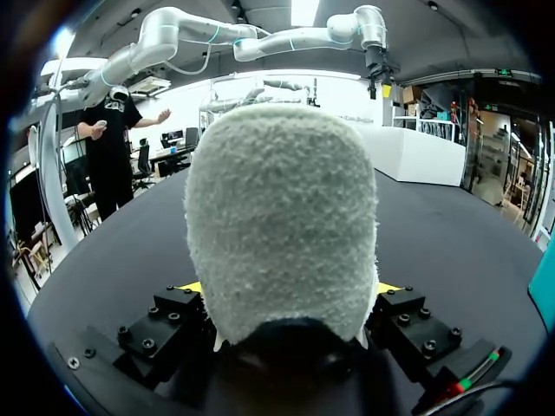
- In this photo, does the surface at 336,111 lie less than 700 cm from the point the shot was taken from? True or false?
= True
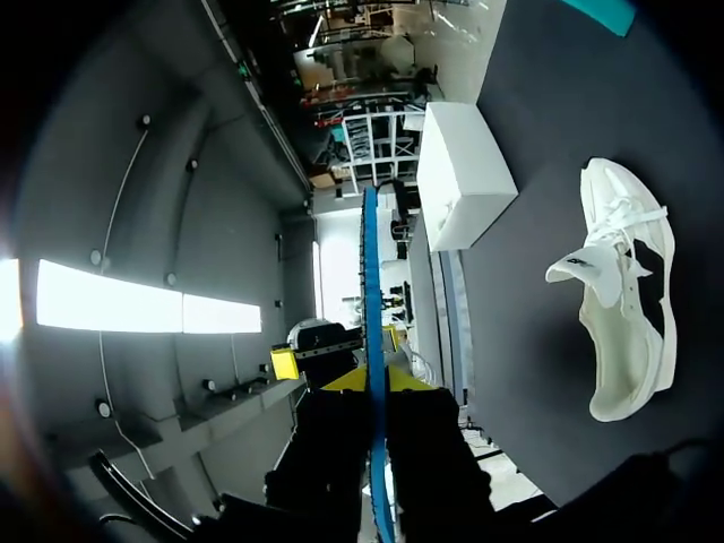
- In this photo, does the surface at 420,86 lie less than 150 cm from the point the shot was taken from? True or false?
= False
